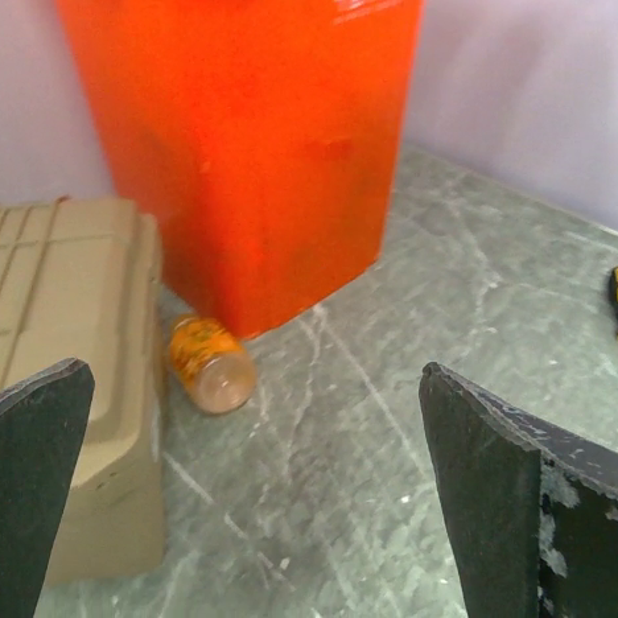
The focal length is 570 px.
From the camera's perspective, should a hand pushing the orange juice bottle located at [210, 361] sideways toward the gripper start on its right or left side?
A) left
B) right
A)

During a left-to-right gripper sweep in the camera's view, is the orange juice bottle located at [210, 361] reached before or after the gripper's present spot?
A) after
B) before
B)

